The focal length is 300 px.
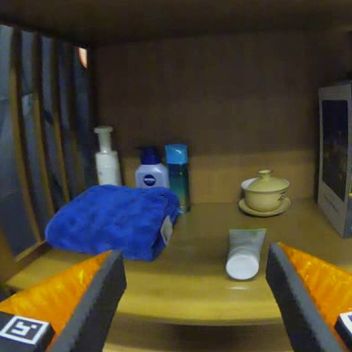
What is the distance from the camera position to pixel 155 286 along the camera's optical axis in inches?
13.67

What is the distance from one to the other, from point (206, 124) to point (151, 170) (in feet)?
0.477

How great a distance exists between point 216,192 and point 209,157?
0.263 ft

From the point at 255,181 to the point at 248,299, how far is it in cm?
27.1

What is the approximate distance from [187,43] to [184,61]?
4.3 cm

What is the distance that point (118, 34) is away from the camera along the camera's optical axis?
19.08 inches

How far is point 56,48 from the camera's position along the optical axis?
46.8 cm

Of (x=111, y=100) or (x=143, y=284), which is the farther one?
(x=111, y=100)

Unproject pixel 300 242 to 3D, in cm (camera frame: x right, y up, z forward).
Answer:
(18.5, -12.2, 41.8)

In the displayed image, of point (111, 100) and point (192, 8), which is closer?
point (192, 8)

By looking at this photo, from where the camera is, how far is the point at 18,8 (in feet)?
0.996

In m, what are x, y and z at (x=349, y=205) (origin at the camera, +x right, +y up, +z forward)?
(0.247, -0.057, 0.378)

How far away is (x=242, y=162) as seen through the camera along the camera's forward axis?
0.570 metres

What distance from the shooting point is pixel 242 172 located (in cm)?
57.5

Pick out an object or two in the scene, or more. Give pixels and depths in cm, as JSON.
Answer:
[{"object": "white tube", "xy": [245, 253], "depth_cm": 34.1}, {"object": "white pump bottle", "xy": [107, 157], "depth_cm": 55.2}, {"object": "folded blue towel", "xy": [114, 222], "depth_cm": 41.2}, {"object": "blue-capped bottle", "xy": [150, 168], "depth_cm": 54.0}, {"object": "saucer", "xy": [271, 213], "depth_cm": 51.2}]

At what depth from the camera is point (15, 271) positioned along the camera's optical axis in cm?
35.1

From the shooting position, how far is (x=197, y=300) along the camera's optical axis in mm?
315
